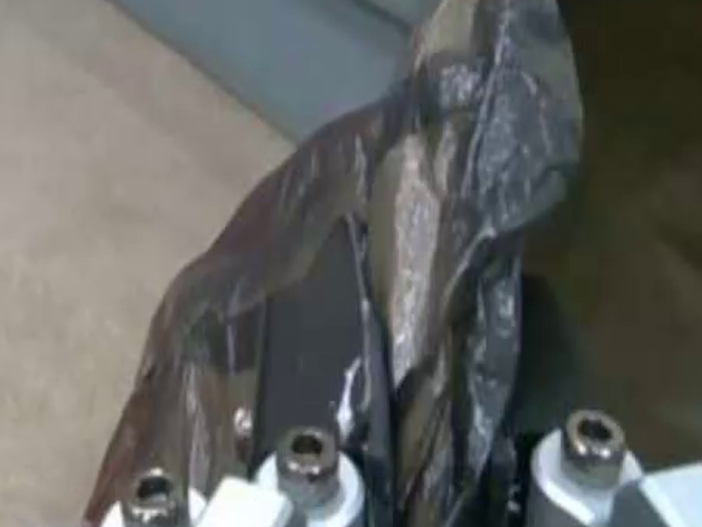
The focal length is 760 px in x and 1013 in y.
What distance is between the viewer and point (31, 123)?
2.682 ft

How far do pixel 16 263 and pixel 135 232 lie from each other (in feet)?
0.392

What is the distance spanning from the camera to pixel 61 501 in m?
0.559

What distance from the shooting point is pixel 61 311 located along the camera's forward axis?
26.41 inches

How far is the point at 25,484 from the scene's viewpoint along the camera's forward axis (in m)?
0.559

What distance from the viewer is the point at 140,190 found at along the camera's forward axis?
79.9cm

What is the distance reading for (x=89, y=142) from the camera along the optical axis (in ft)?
2.698

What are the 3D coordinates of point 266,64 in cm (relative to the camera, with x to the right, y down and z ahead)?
(-9.7, -17.1, 89.1)

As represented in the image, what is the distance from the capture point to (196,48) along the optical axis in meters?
0.947

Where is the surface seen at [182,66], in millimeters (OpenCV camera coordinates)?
(-212, -185, 963)

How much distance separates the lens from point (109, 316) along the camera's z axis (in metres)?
0.686

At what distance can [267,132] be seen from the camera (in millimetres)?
926

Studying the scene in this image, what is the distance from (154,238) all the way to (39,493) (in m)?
0.255

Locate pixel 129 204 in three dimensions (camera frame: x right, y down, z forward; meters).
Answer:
(-0.227, -0.044, 0.782)

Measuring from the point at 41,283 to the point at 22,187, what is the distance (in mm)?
108

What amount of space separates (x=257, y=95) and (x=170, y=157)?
130mm
